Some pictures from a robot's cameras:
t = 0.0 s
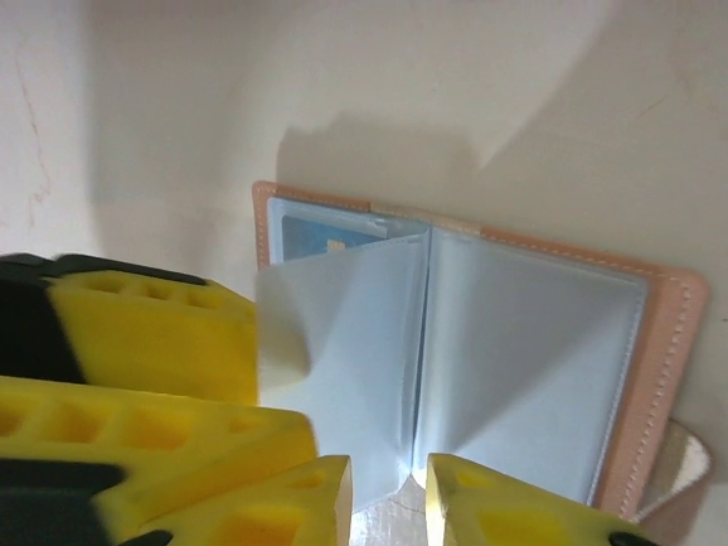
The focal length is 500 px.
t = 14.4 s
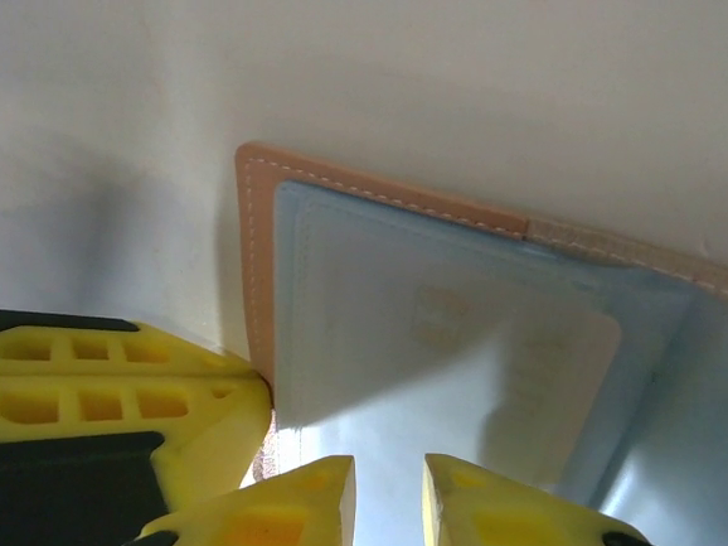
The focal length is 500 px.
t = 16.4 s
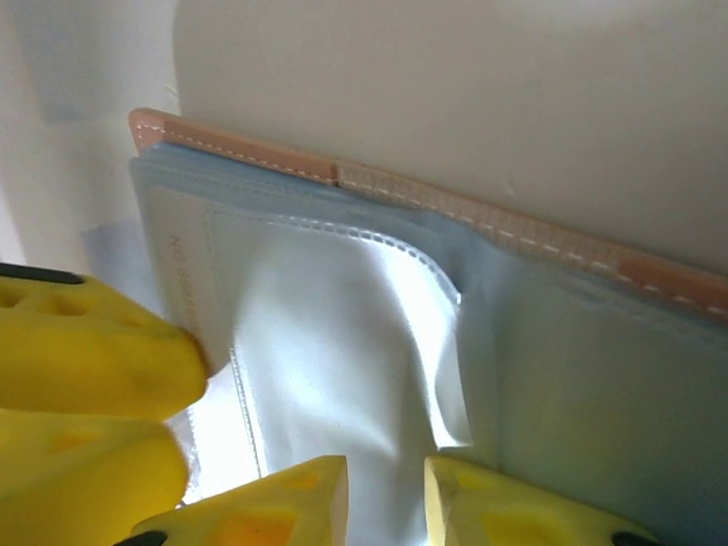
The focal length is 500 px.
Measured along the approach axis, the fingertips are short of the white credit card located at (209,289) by 2.4 centimetres.
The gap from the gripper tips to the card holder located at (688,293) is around 6.3 centimetres.
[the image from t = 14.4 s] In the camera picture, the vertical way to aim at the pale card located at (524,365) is up.
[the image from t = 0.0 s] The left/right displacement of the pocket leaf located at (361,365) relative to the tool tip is 0.9 centimetres left.
